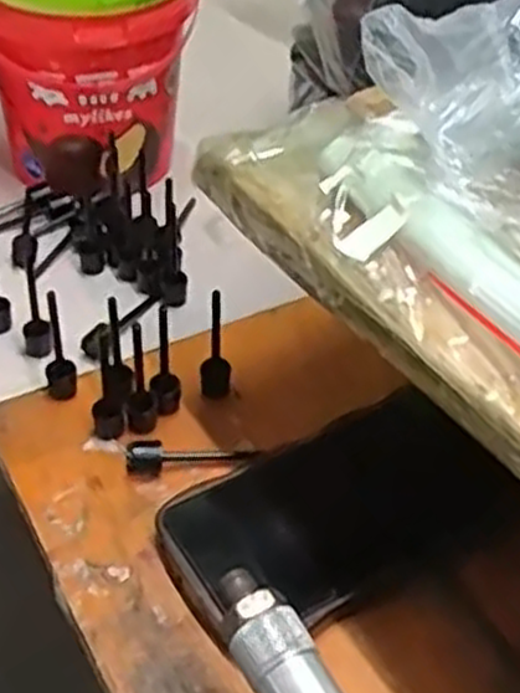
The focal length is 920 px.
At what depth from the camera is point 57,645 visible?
1084mm

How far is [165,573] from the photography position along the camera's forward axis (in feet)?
1.25

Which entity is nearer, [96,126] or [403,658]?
[403,658]

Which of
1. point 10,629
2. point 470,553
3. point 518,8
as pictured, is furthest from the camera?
point 10,629

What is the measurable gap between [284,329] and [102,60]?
0.18m

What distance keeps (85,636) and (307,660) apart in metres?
0.12

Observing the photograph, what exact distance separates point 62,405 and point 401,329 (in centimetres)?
20.2

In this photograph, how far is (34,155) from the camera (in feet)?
1.85

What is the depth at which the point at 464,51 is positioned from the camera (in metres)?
0.32

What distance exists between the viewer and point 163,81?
0.55m

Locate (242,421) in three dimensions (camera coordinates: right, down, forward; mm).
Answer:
(-9, 36, 451)

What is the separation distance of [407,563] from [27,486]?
16.9cm

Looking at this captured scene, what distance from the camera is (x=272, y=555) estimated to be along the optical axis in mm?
383

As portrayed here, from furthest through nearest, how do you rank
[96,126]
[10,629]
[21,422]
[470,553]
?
1. [10,629]
2. [96,126]
3. [21,422]
4. [470,553]

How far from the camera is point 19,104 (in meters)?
0.54

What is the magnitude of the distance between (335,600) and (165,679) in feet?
0.24

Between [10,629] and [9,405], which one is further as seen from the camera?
[10,629]

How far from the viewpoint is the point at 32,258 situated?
0.53m

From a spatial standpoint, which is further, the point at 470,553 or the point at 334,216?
the point at 470,553

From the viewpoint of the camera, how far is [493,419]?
11.00 inches

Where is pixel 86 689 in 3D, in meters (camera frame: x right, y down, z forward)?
(-0.193, 0.379, 1.025)

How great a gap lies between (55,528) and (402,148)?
8.45 inches

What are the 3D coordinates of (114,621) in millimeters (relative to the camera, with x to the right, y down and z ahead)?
(-58, 109, 368)
